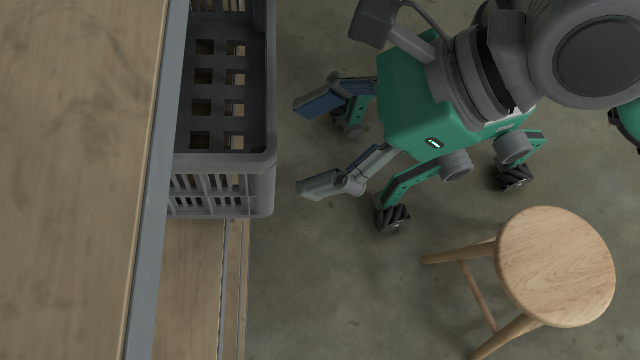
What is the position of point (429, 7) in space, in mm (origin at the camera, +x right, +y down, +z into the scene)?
(428, -675, 1876)

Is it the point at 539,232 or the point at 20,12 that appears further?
the point at 539,232

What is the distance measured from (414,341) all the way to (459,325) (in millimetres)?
146

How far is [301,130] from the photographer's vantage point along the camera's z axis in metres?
1.604

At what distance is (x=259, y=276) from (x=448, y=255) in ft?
1.787

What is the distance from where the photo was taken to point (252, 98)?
0.637m

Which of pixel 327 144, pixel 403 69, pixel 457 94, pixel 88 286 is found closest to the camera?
pixel 88 286

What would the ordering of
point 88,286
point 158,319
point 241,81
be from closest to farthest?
1. point 88,286
2. point 158,319
3. point 241,81

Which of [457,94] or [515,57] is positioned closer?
[515,57]

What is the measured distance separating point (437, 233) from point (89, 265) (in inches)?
55.65

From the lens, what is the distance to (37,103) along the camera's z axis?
8.11 inches

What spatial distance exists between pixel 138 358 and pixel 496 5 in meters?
0.988

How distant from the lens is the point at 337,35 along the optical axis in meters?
1.775

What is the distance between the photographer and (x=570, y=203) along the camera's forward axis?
160.5cm

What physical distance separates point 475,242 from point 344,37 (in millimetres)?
886

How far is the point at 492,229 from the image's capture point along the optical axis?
1538 mm

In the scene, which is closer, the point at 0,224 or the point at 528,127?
the point at 0,224

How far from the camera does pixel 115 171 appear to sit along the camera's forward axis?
0.198m

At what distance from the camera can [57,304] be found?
0.576 feet

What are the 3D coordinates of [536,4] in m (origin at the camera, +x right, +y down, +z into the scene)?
(0.127, -0.103, 0.282)

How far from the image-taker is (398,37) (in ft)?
0.956

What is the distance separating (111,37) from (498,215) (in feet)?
4.952

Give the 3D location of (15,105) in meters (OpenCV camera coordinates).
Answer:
(-0.130, -0.032, 0.205)
